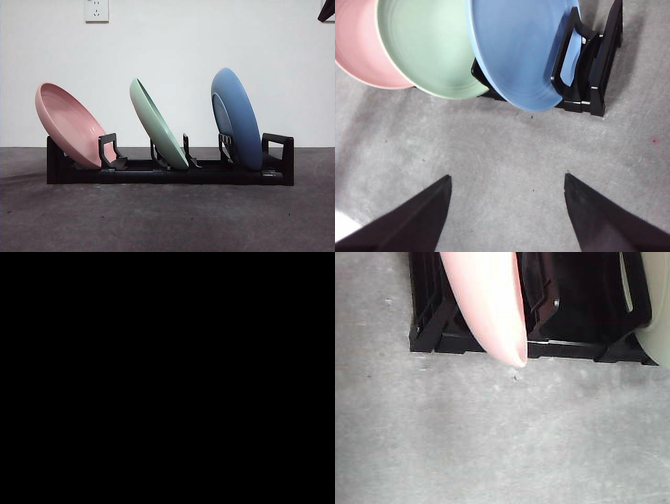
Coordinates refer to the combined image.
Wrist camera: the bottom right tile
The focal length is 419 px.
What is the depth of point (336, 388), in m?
0.287
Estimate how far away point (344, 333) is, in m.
0.298
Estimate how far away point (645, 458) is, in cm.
39.0
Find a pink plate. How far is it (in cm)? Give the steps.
Pixel: (479, 275)
Edges: (450, 287), (518, 277)
Apparent size = sqrt((518 - 450)^2 + (287 - 277)^2) = 69 px
Real size ≈ 3.8 cm
Distance = focal length * real size / apparent size = 419 * 3.8 / 69 = 23.1 cm
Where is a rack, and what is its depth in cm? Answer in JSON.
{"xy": [572, 289], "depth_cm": 39.1}
